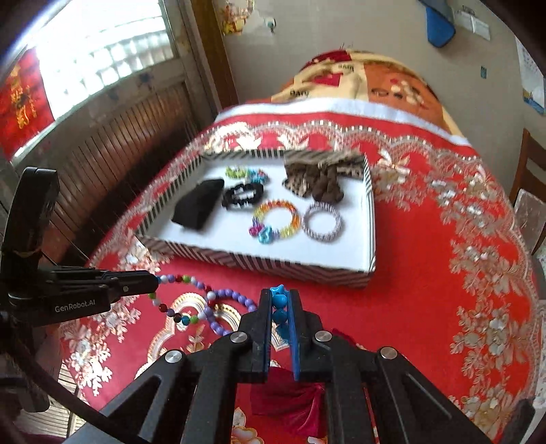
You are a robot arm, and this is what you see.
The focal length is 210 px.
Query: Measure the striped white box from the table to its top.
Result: 4 centimeters
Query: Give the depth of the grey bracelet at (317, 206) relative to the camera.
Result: 28 centimeters
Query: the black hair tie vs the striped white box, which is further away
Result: The black hair tie
